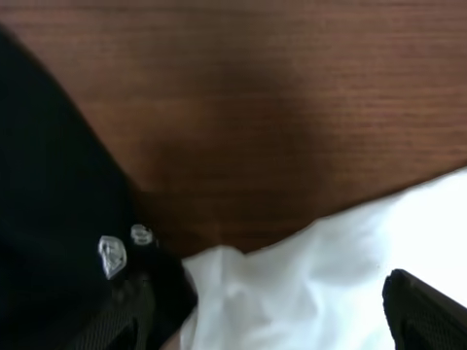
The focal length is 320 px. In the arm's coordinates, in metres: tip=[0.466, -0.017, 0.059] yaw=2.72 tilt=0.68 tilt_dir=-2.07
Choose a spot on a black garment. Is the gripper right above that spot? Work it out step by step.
Black garment: pixel (34, 194)
Going straight down, the gripper lands at: (259, 271)
Offset right in the picture: about -0.106 m
Offset up in the picture: about 0.034 m
Picture right, in the arm's axes = (cos(yaw), sin(yaw)) = (cos(2.72), sin(2.72)) = (-0.912, 0.409)
Picture up, in the arm's axes = (-sin(yaw), cos(yaw)) = (-0.409, -0.912)
Move = offset right * picture right + offset up * picture up = -0.106 * (-0.912, 0.409) + 0.034 * (-0.409, -0.912) = (0.083, -0.074) m
New position = tip + move = (0.466, -0.017) + (0.083, -0.074) = (0.549, -0.091) m
Length of the move = sqrt(0.083^2 + (-0.074)^2) = 0.111 m
Lined up (within 0.02 m)? 0.111 >= 0.02, so no
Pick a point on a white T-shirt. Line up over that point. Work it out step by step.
White T-shirt: pixel (423, 233)
Going straight down, the gripper lands at: (259, 271)
Offset right in the picture: about 0.089 m
Offset up in the picture: about 0.019 m
Picture right, in the arm's axes = (cos(yaw), sin(yaw)) = (cos(2.72), sin(2.72)) = (-0.912, 0.409)
Picture up, in the arm's axes = (-sin(yaw), cos(yaw)) = (-0.409, -0.912)
Move = offset right * picture right + offset up * picture up = 0.089 * (-0.912, 0.409) + 0.019 * (-0.409, -0.912) = (-0.089, 0.019) m
New position = tip + move = (0.466, -0.017) + (-0.089, 0.019) = (0.377, 0.002) m
Length of the move = sqrt((-0.089)^2 + 0.019^2) = 0.091 m
Lined up before moving (within 0.02 m)? 0.091 >= 0.02, so no
